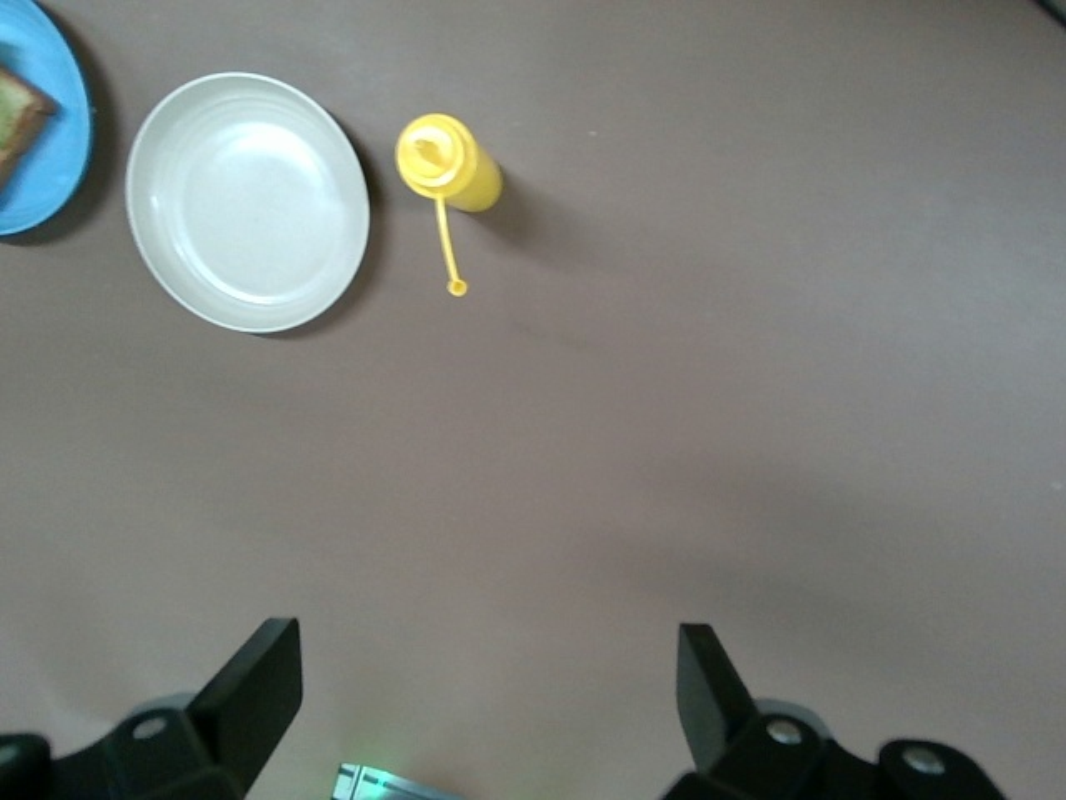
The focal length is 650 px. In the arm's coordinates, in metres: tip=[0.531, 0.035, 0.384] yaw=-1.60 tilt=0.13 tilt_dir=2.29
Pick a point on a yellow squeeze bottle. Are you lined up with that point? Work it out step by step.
Yellow squeeze bottle: at (447, 160)
Going straight down, the gripper lands at: (562, 380)
Gap right in the image ≈ -0.059 m
Gap up in the image ≈ 0.154 m
Image right, in the arm's axes = (cos(yaw), sin(yaw)) = (cos(-1.60), sin(-1.60)) = (-0.029, -1.000)
Image up, in the arm's axes = (-sin(yaw), cos(yaw)) = (1.000, -0.029)
Move = gap right × image right + gap up × image up = -0.059 × (-0.029, -1.000) + 0.154 × (1.000, -0.029) = (0.156, 0.055) m
Target = tip + move = (0.531, 0.035) + (0.156, 0.055) = (0.687, 0.090) m
Length of the move = √(0.156² + 0.055²) = 0.165 m
Lined up (within 0.02 m)? 0.165 ≥ 0.02, so no
